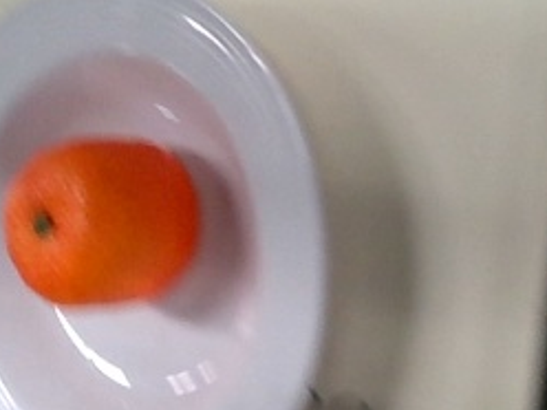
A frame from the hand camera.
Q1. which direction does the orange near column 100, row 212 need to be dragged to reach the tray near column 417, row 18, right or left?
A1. right

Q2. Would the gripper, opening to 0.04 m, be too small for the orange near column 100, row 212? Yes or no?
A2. Yes

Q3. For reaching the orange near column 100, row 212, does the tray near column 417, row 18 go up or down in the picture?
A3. down

